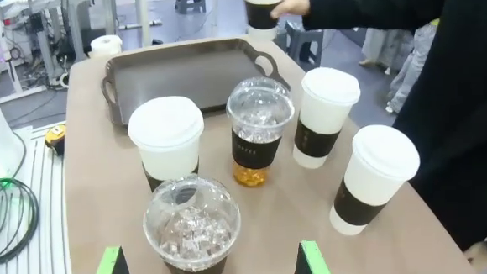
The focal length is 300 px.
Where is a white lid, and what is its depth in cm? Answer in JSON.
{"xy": [165, 122], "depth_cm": 33.5}
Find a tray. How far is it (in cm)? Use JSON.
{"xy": [203, 71], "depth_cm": 72.4}
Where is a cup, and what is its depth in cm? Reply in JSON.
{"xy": [384, 161], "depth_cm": 32.5}
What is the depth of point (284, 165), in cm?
53.3
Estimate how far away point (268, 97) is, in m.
0.378
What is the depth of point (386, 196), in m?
0.354
